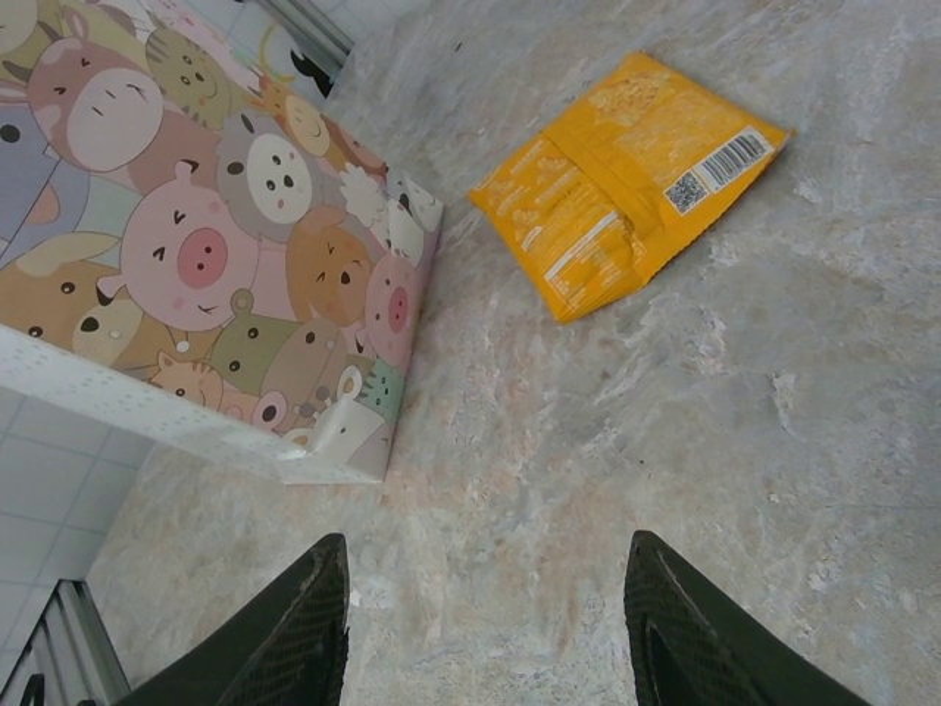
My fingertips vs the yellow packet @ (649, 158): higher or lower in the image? lower
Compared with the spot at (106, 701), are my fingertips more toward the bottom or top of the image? top
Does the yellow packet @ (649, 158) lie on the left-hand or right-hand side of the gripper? right
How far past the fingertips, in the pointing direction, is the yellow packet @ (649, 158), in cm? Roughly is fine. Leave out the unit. 23
